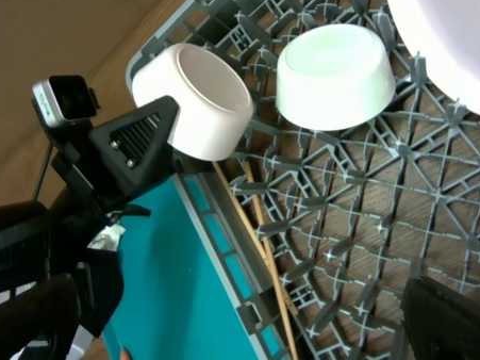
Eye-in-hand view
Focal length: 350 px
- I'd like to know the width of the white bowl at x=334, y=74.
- Around 10.7 cm
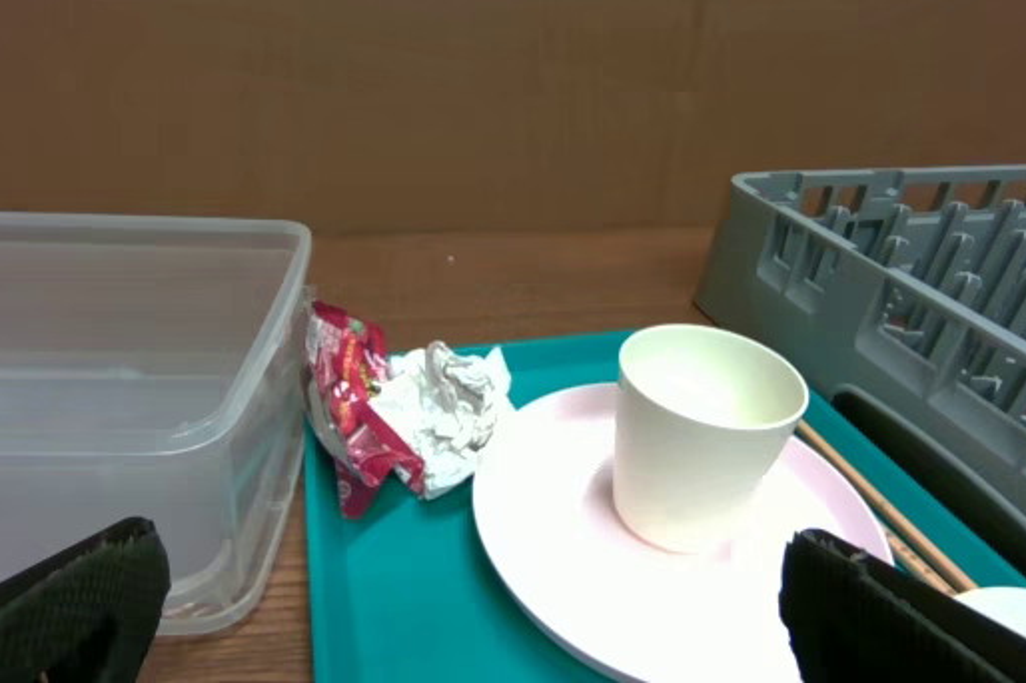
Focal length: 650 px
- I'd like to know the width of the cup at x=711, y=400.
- Around 6.6 cm
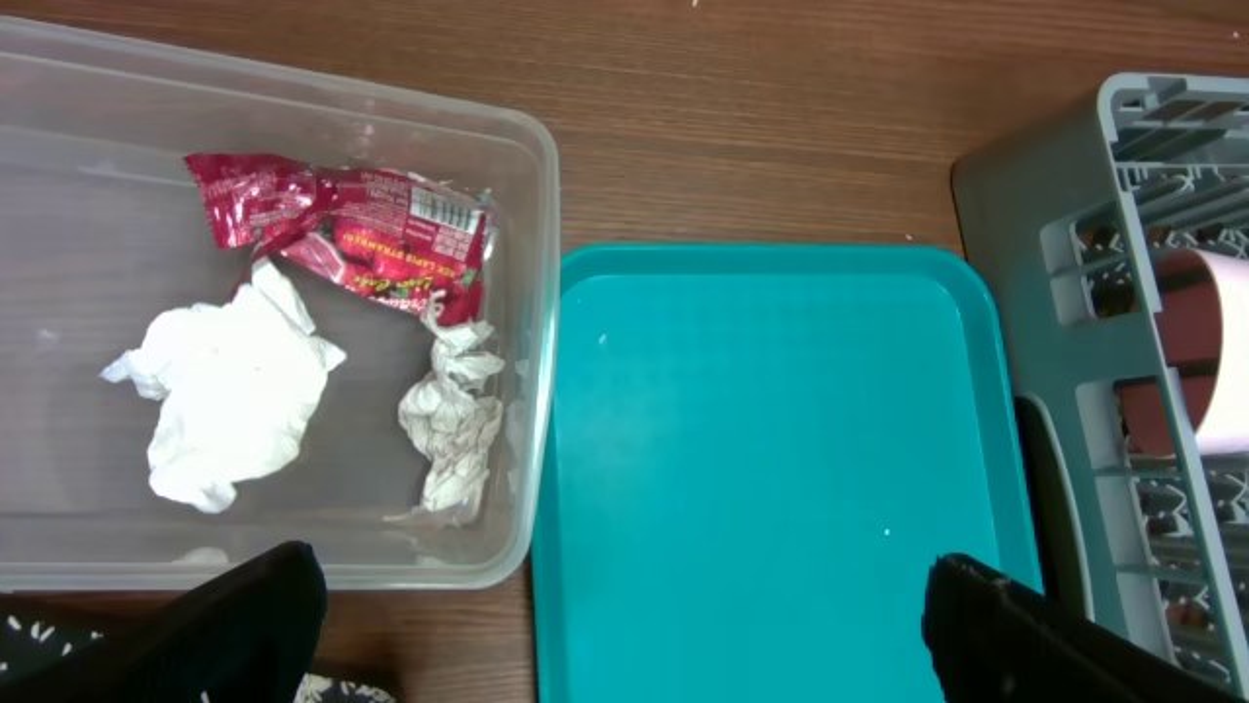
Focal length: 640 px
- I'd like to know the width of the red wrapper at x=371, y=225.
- Around 5.5 cm
